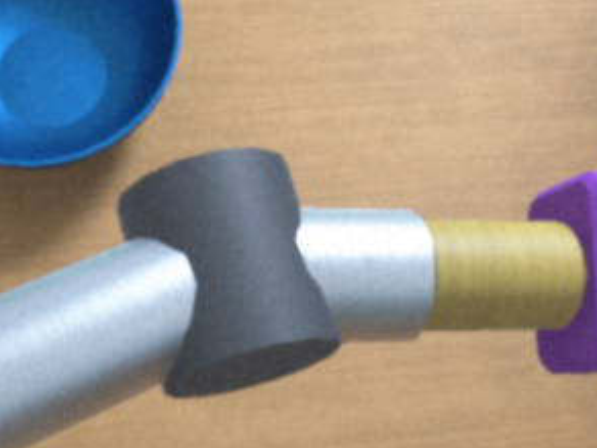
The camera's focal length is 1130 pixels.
Judging by eye, the bowl @ (33, 33) is 80.4 cm from the camera.
Of the two, the spot at pixel (115, 1) and the spot at pixel (37, 365), the one nearest the camera is the spot at pixel (37, 365).
In this photo, of the spot at pixel (225, 80) and the spot at pixel (203, 217), the one closer to the camera is the spot at pixel (203, 217).
The spot at pixel (203, 217) and the bowl @ (33, 33) sit about 46.8 cm from each other.
The depth of the spot at pixel (11, 316) is 35.8 cm.
